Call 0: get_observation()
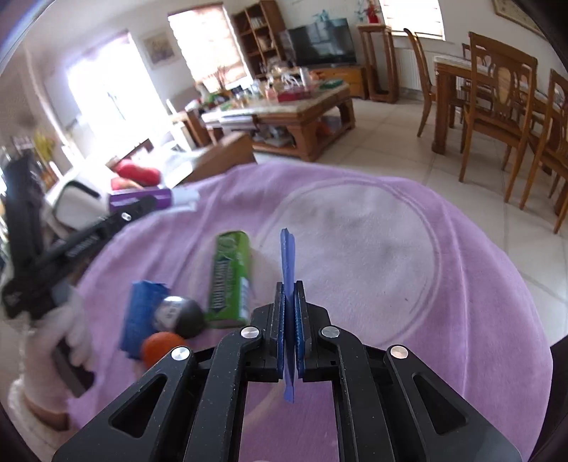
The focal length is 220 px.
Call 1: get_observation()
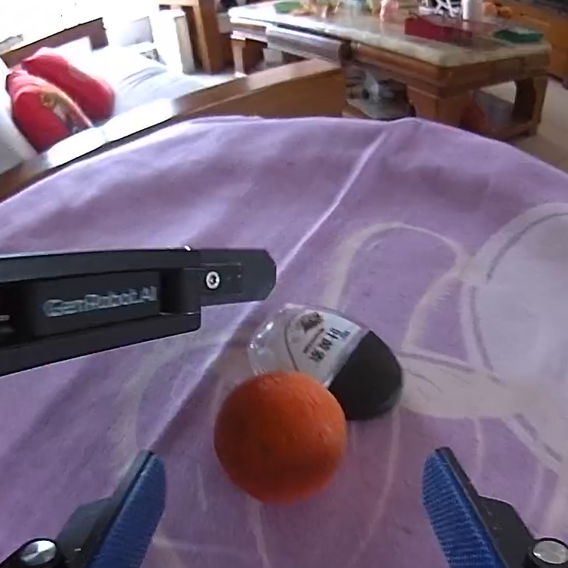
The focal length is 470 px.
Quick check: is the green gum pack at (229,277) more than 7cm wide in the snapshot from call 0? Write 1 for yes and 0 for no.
0
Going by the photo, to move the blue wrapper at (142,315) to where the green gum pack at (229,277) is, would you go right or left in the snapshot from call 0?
right
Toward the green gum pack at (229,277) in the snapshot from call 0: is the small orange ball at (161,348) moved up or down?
up
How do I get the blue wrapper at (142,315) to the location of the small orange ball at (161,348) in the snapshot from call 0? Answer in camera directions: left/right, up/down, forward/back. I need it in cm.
right 3.6cm; down 1.0cm; back 2.9cm
